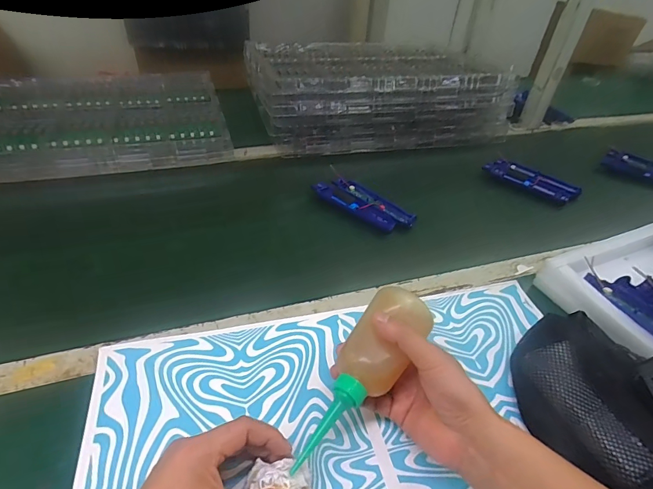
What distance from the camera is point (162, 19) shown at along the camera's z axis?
1737 millimetres

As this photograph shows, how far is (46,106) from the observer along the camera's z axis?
2.744ft

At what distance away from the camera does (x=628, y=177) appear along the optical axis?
0.878 m

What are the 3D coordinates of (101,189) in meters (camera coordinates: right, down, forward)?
(-0.401, -0.099, 0.688)

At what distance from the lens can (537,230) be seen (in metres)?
0.828

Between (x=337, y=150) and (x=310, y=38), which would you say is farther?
(x=310, y=38)

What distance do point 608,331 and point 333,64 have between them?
0.779 meters

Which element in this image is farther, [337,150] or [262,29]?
[262,29]

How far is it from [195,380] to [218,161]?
1.571ft

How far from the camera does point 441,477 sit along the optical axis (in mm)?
351

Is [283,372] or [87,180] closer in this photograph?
[283,372]

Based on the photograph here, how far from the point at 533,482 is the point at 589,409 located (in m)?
0.146

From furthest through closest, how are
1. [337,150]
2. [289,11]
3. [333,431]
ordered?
[289,11] → [337,150] → [333,431]

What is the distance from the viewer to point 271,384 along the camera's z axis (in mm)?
413

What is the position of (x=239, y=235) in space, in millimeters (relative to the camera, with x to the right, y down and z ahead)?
(-139, -14, 618)

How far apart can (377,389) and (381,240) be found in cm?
32.9

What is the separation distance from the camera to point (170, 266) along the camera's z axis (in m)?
0.567

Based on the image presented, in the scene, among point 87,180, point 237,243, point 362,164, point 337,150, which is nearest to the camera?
point 237,243

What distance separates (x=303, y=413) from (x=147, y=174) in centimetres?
55.0

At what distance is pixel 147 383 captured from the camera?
0.403m

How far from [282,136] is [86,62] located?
6.581 feet

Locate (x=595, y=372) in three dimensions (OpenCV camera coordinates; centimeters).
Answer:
(28.0, 13.4, 40.2)

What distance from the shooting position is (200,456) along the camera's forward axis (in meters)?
0.282
